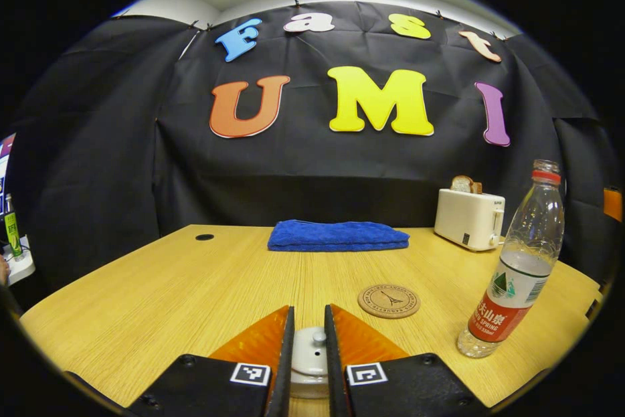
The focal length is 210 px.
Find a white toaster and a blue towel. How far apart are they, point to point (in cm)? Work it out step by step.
White toaster: at (470, 212), depth: about 42.2 cm
Blue towel: at (298, 235), depth: about 48.3 cm
Difference across the image: about 42.7 cm
Depth difference = 48.3 - 42.2 = 6.1 cm
Straight-line distance = sqrt(difference across the image^2 + depth difference^2) = sqrt(42.7^2 + 6.1^2) = 43.1 cm
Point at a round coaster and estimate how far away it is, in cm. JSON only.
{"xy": [387, 300], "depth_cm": 26.4}
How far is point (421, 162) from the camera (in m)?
0.58
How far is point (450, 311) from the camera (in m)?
0.22
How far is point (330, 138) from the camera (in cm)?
60.4
